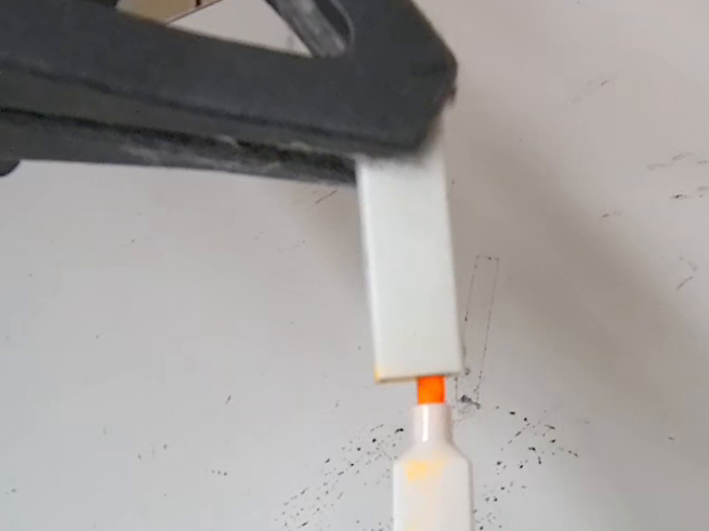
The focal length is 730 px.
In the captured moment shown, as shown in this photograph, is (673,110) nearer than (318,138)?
No

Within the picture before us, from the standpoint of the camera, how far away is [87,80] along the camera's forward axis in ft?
0.328

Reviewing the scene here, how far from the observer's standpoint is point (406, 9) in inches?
4.25

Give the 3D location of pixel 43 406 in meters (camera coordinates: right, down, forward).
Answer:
(-0.144, 0.064, 0.355)

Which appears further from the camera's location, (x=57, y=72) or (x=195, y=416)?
(x=195, y=416)

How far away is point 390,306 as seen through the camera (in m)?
0.105

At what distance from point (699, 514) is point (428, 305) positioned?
0.238 m

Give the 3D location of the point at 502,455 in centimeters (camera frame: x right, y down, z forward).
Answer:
(6.6, 7.9, 30.8)

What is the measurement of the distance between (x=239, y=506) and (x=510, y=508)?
0.381 feet

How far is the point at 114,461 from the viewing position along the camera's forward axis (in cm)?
33.1

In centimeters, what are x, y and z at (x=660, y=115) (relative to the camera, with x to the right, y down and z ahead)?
(18.3, -8.1, 43.3)

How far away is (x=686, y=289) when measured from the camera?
0.352m

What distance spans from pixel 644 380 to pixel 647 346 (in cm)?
1.9

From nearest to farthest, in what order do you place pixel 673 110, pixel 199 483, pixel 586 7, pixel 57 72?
pixel 57 72 < pixel 199 483 < pixel 673 110 < pixel 586 7

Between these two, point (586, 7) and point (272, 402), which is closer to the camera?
point (272, 402)

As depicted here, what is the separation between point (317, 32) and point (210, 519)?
23.7 centimetres

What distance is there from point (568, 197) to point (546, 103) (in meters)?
0.075

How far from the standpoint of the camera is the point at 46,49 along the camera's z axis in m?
0.099

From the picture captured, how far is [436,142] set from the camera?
109 mm

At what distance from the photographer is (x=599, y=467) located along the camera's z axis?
0.978 feet

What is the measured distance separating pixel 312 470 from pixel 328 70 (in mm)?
237

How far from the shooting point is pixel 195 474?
32.1 cm

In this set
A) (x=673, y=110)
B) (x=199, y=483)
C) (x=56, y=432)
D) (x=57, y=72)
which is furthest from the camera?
(x=673, y=110)
